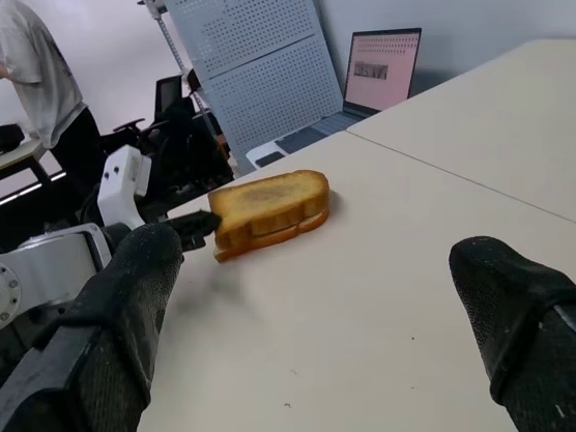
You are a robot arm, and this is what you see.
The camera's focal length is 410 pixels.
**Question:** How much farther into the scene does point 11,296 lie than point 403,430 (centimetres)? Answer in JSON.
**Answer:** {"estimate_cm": 5.8}

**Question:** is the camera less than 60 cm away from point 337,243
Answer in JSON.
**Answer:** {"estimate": true}

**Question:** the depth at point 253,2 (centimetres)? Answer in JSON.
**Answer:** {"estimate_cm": 133.9}

